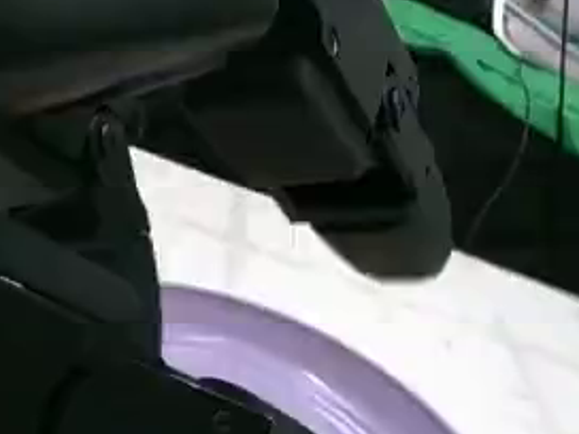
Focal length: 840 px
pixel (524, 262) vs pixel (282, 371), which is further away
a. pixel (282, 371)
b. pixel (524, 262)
b.
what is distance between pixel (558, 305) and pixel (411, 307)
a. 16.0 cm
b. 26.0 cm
a.
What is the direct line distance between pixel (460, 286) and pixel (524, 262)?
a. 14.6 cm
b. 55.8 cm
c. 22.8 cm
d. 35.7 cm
d.
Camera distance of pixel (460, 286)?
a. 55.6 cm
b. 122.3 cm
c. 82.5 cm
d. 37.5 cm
a.
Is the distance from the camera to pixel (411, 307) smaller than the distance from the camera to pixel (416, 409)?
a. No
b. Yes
a.
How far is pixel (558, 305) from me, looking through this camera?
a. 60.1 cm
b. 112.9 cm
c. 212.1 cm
a.
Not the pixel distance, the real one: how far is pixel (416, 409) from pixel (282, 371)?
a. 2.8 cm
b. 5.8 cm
b.
